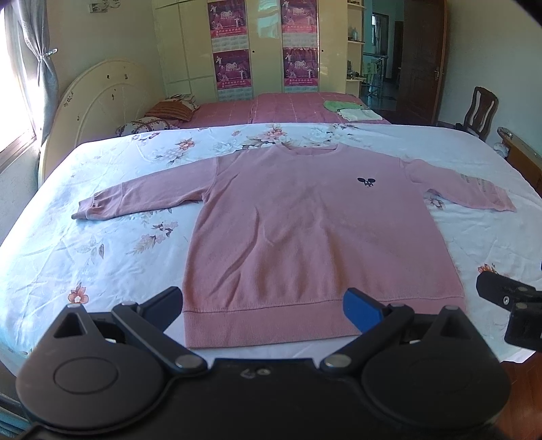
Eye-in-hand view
> Pick the farther one: point column 134, row 183 or the bed seen at column 102, row 257.
Point column 134, row 183.
> Determine whether the cream headboard seen at column 98, row 102 is located at a distance greater than 60 cm from the camera.
Yes.
> Work out which of point column 195, row 59 and the pink sweater seen at column 315, row 230 is closer to the camera.
The pink sweater seen at column 315, row 230.
> the depth at point column 320, row 351?
Approx. 29.6 cm.
> If you measured from the camera, how much farther would point column 188, row 63 be than point column 298, row 301?
Approx. 190.3 cm.
> How much distance separates the camera from point column 351, row 278?
Approx. 36.9 cm.
